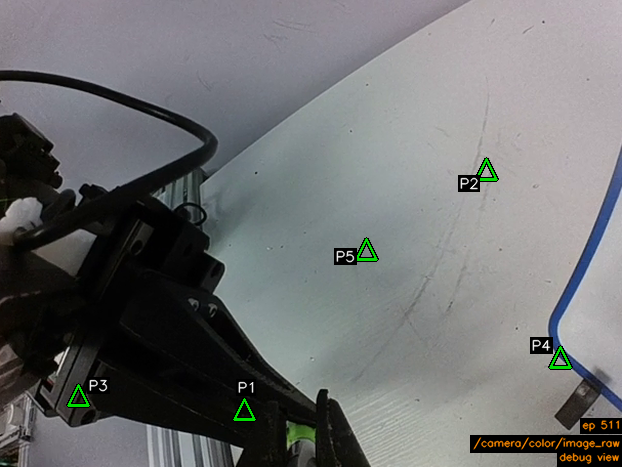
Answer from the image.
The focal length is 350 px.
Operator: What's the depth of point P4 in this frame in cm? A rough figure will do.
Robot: 17
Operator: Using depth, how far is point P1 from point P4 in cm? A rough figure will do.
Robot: 19
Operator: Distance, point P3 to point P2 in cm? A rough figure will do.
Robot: 32
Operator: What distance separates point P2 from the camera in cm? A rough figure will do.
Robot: 28
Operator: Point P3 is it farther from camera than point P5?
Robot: No
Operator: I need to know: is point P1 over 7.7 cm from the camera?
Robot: Yes
